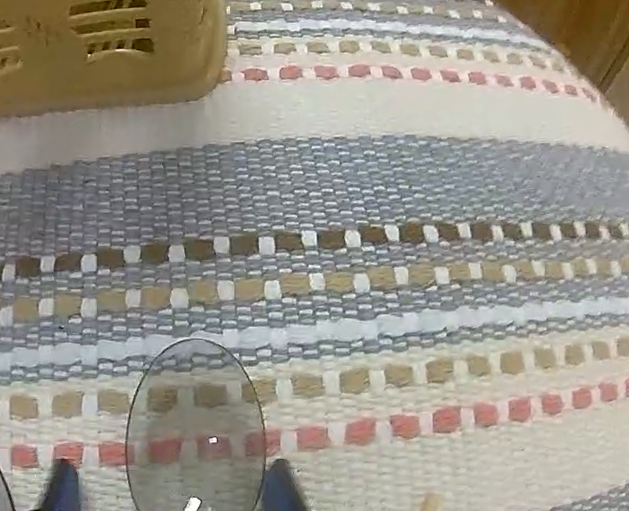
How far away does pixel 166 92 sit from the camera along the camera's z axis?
170 millimetres

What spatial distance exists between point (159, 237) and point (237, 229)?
2.3 centimetres

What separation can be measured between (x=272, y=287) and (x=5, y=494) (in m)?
0.096

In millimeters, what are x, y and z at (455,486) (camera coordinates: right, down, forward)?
(42, 61, 131)

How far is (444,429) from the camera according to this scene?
13.7cm

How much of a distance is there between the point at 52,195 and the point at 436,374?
0.429ft

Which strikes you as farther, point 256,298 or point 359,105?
point 359,105

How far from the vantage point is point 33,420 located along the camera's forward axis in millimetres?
120

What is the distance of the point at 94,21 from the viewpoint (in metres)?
0.138

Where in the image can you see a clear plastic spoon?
(194, 443)

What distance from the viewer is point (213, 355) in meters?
0.136

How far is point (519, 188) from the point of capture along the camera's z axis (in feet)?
0.588

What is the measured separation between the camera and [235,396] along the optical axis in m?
0.132

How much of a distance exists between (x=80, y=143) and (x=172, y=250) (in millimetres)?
55

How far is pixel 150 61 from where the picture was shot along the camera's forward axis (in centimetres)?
15.8

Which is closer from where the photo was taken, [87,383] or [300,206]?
[87,383]

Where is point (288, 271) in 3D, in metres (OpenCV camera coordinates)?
(-0.007, 0.005, 0.150)

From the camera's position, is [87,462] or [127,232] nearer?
[87,462]
